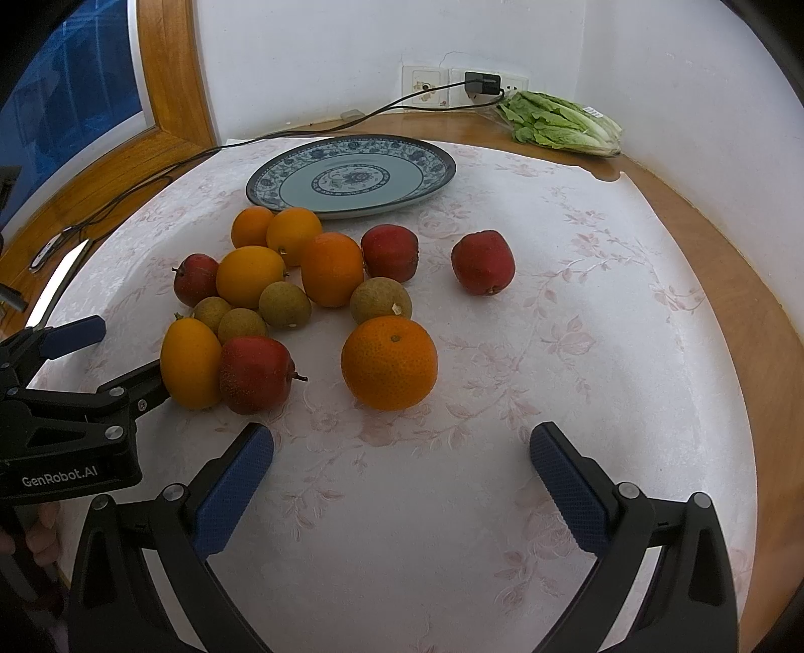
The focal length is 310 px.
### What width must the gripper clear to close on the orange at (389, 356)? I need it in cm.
approximately 3.4 cm

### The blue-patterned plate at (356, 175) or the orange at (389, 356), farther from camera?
the blue-patterned plate

